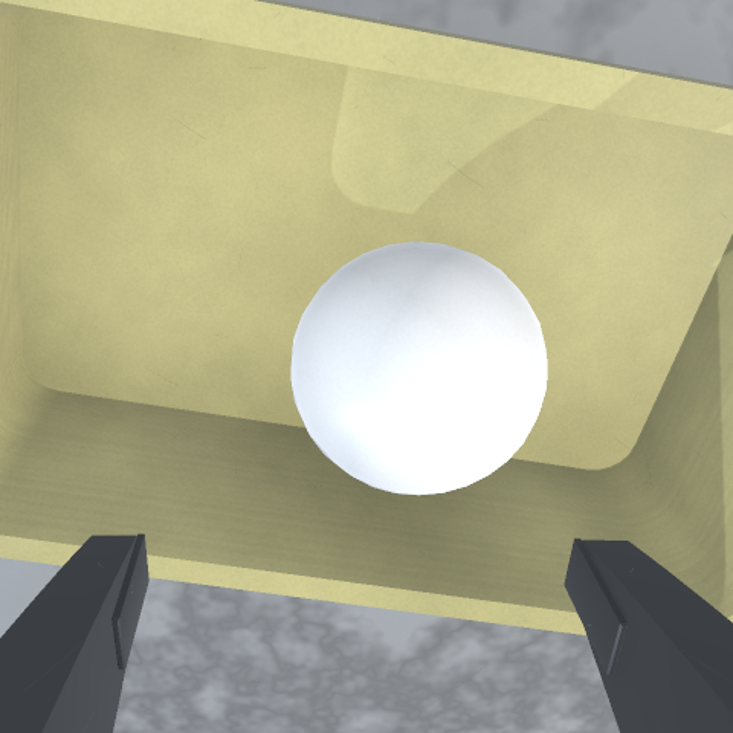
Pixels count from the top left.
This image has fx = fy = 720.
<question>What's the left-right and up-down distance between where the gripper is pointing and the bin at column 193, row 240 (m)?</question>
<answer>left by 0.040, up by 0.016</answer>
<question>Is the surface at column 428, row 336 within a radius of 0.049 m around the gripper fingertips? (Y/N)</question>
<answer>N</answer>
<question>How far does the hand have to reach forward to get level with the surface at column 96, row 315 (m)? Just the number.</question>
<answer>0.121</answer>
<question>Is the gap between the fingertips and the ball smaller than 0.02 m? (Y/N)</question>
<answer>N</answer>
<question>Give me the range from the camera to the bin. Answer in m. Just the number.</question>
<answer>0.211</answer>
